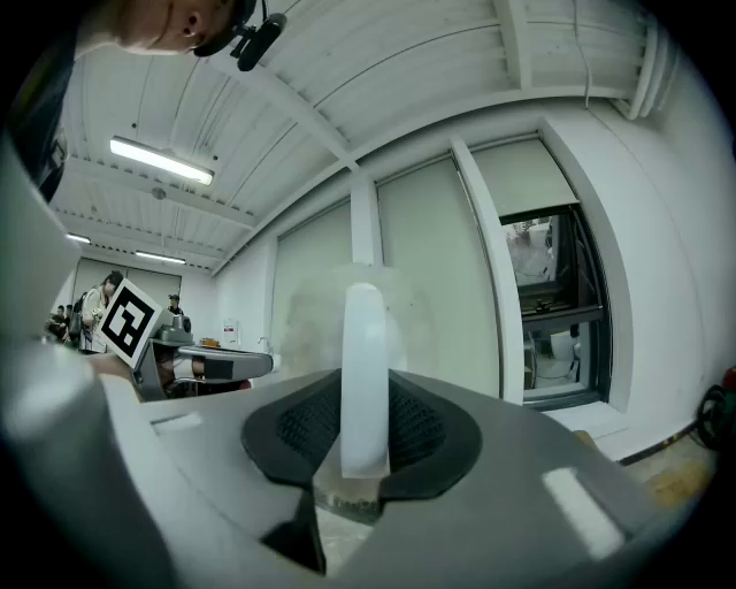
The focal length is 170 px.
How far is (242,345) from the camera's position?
2.592 m

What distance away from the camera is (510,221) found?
108.1 centimetres

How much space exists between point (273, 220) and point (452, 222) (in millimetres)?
2655

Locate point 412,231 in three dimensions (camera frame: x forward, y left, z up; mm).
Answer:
(1441, -382, 499)

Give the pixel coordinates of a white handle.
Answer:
(366, 344)

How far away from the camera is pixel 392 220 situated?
1.566 metres

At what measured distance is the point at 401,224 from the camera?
1.507 m

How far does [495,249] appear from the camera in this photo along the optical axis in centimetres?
90.3

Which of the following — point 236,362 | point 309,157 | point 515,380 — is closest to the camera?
point 236,362

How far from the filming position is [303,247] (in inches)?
88.22

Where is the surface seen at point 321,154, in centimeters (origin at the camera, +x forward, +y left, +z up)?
(162.2, 52.2, 150.5)

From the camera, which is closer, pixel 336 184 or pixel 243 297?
pixel 336 184

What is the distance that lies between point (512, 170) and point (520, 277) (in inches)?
35.89

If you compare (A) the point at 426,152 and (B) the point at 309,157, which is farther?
(B) the point at 309,157

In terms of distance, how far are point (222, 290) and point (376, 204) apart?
4492mm

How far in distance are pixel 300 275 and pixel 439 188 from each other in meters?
1.861

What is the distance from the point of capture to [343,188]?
5.847ft

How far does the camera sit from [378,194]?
1.705 m
